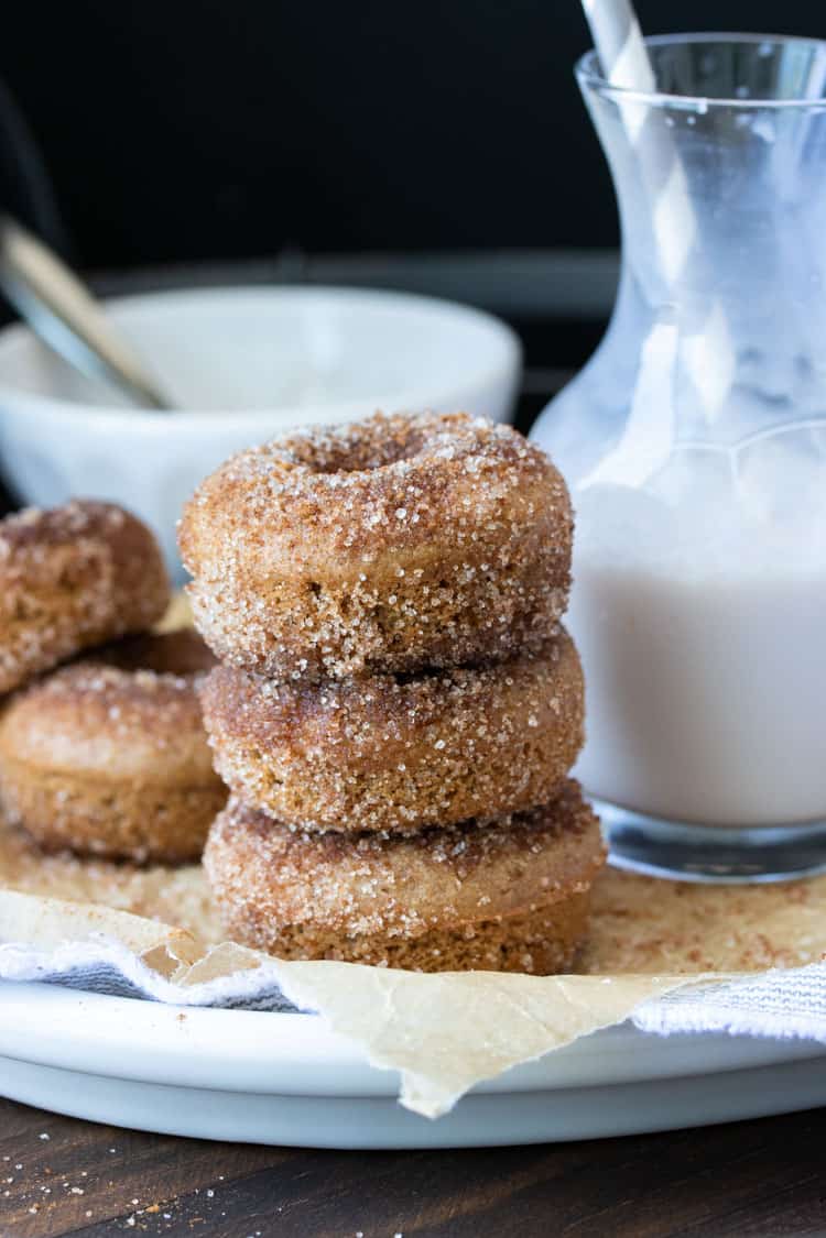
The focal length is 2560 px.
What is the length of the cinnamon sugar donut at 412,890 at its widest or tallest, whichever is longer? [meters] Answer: 0.076m
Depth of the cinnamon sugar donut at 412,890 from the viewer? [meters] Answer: 0.511m
